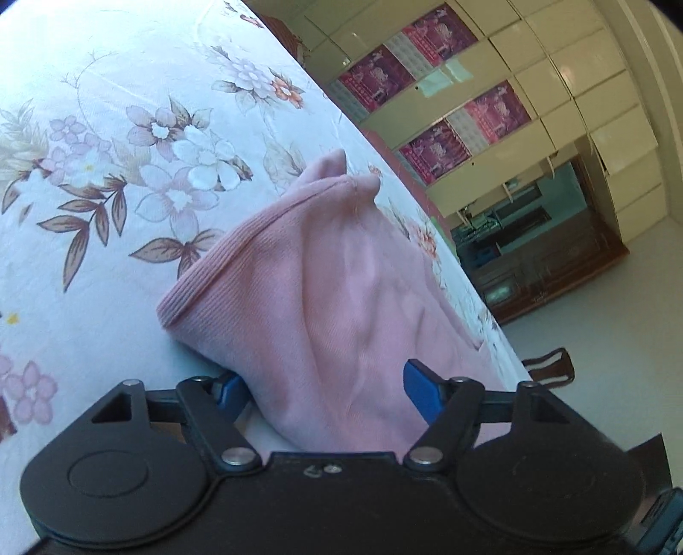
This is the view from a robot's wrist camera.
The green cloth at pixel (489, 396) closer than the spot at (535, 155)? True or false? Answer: No green cloth in this image.
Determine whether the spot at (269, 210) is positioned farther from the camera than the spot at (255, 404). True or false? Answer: True.
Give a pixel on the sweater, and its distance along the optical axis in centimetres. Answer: (325, 273), 20.2 cm
